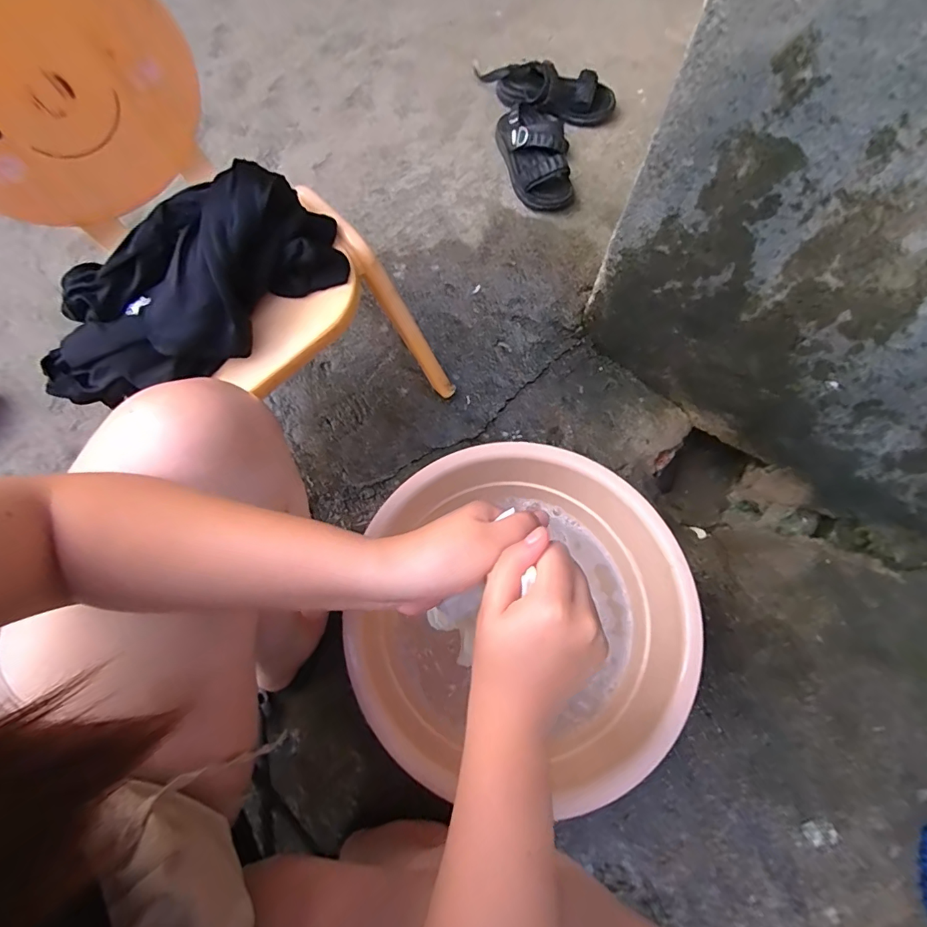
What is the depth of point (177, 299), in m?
0.46
